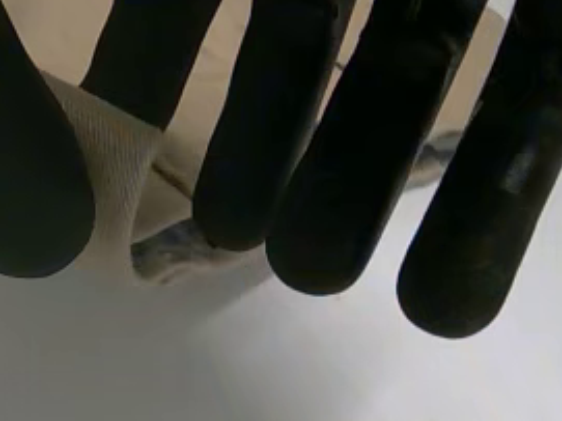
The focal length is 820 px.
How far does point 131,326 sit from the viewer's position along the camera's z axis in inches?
7.50

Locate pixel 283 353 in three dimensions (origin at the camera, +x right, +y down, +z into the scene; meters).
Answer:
(0.000, 0.038, 0.214)

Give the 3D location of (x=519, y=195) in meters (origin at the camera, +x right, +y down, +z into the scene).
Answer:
(0.032, -0.002, 0.116)

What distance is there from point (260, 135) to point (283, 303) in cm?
9.8

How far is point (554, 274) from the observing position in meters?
0.345

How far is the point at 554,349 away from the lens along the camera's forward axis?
0.299m

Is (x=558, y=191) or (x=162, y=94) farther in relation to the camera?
(x=558, y=191)

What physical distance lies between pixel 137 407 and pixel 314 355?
0.062 metres

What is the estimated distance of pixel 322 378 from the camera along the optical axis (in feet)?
0.706

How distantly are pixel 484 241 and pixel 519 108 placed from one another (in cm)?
1.9

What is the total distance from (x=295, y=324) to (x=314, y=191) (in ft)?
0.354

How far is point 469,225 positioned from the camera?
116mm

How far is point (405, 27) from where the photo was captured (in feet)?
0.415

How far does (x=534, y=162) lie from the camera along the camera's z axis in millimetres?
116

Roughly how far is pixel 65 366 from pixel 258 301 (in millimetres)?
67

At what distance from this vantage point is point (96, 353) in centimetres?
17.8

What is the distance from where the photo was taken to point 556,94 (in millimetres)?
117

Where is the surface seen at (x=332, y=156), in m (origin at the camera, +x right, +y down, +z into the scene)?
(0.007, -0.008, 0.124)

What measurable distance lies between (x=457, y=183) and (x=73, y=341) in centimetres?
9.7
